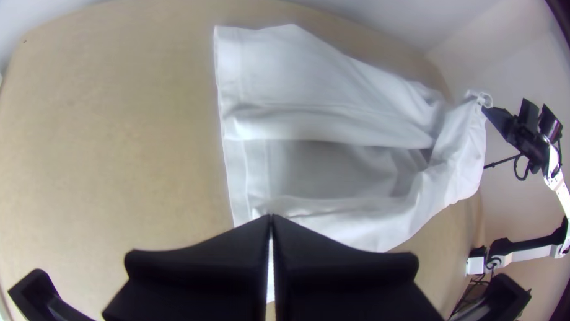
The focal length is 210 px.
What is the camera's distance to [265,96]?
0.684 ft

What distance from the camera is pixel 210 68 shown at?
211 mm

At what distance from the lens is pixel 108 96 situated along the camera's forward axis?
15.3 centimetres

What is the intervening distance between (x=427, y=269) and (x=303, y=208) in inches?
12.12

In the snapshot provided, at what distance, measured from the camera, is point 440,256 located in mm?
316

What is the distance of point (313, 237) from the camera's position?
0.071 m

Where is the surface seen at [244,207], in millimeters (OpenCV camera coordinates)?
(-36, 42, 185)

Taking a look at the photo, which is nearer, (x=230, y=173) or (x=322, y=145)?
(x=230, y=173)

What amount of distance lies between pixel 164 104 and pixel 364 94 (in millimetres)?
251

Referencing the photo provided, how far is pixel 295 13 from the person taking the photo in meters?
0.311

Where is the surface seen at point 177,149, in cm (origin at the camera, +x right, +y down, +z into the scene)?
(-9.6, -1.0, 17.4)

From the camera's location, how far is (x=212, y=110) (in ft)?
0.651

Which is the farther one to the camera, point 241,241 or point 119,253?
point 119,253

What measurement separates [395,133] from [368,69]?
0.360ft

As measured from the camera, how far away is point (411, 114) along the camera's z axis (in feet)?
1.096

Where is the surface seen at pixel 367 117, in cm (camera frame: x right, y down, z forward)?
(10.8, -5.6, 26.3)

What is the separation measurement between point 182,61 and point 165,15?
96mm

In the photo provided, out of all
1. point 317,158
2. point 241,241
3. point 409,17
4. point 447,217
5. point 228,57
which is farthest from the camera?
point 409,17

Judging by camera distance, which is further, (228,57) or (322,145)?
(322,145)

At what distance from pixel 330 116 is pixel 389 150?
0.381 ft

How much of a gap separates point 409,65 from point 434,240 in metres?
0.430

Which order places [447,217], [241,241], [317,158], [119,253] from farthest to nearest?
[447,217]
[317,158]
[119,253]
[241,241]

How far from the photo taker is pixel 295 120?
0.213 m
